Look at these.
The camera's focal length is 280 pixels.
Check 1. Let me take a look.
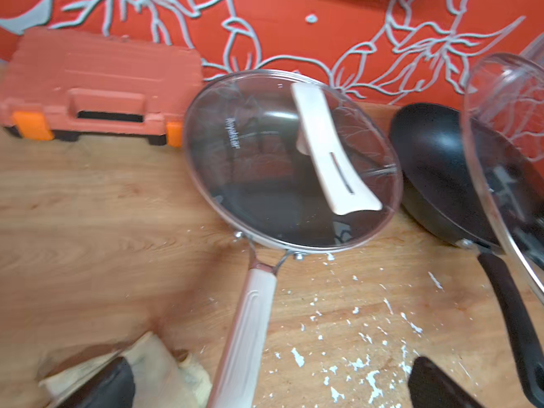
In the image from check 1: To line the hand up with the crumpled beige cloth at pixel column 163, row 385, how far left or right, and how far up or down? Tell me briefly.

Roughly 10.2 cm left and 17.2 cm down.

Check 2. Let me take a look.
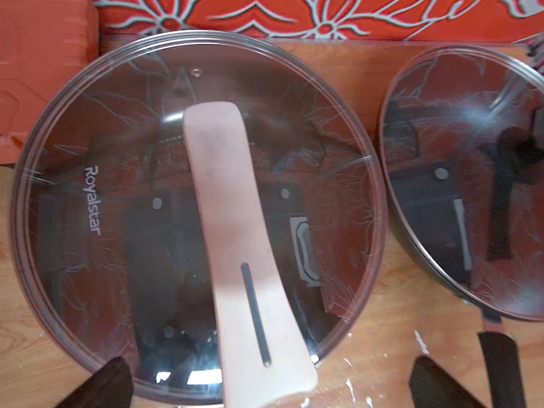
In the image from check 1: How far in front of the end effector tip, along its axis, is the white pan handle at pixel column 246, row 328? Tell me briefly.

That'd be 10.1 cm.

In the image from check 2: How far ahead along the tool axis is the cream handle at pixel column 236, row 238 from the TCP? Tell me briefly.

Around 8.8 cm forward.

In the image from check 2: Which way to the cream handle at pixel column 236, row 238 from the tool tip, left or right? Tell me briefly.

Confirmed: left.

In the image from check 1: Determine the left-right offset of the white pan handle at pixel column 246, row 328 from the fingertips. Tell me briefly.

It comes to 1.9 cm left.

